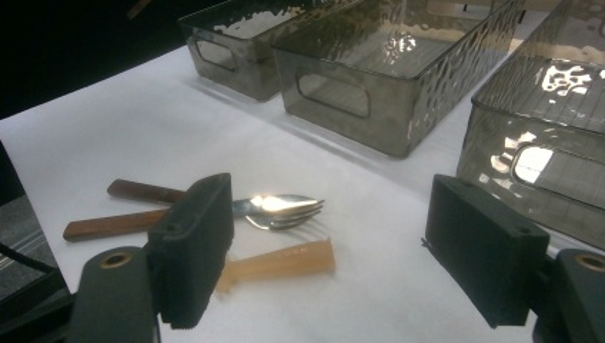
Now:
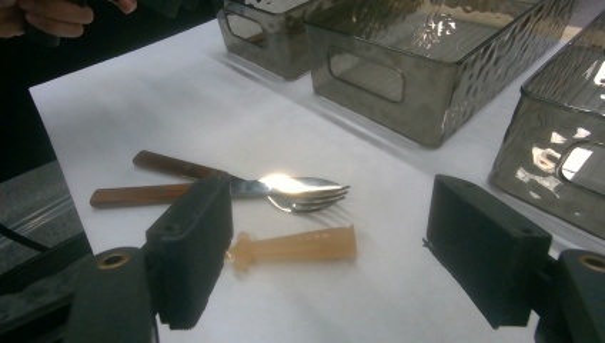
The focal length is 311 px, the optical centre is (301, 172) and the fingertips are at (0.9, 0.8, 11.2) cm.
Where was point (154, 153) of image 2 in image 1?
[130, 181]
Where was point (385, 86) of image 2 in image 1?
[352, 103]
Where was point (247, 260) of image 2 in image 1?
[229, 281]
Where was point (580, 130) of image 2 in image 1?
[526, 134]
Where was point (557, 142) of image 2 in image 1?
[510, 146]
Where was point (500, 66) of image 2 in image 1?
[455, 79]
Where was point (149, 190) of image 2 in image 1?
[125, 219]
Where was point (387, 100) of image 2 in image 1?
[355, 116]
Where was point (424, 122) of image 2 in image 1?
[391, 134]
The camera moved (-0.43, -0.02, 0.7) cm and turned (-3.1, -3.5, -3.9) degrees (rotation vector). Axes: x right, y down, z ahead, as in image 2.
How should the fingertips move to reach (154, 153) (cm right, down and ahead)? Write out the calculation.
Same point in image 1: (130, 181)
Lens distortion: small
Without the rotation = (130, 181) rotated by (3.1, 3.5, 3.9) degrees = (154, 153)
Disparity in x = 154 − 154 = 0 px, too small to triangulate
Estimated depth ≈ 28.7 cm
Right of the camera = (x − centre x) × depth ÷ focal length = (154 − 301) × 28.7 ÷ 311 = -13.6 cm
Down from the camera = (y − centre y) × depth ÷ focal length = (153 − 172) × 28.7 ÷ 311 = -1.8 cm
Offset = (right, down, depth) − fingertips = (-13.6, -1.8, 28.7) − (0.9, 0.8, 11.2) = (-14.5, -2.6, 17.5) cm
Between the fingers? no
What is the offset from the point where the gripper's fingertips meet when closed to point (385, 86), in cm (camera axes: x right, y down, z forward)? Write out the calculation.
Same point in image 1: (352, 103)
Lens distortion: small
Without the rotation = (352, 103) rotated by (3.1, 3.5, 3.9) degrees = (378, 89)
Disparity in x = 378 − 385 = -7 px, too small to triangulate
Estimated depth ≈ 26.5 cm
Right of the camera ≈ 7.3 cm
Down from the camera ≈ -7.4 cm
Offset = (right, down, depth) − fingertips = (7.3, -7.4, 26.5) − (0.9, 0.8, 11.2) = (6.4, -8.2, 15.3) cm
Between the fingers? no
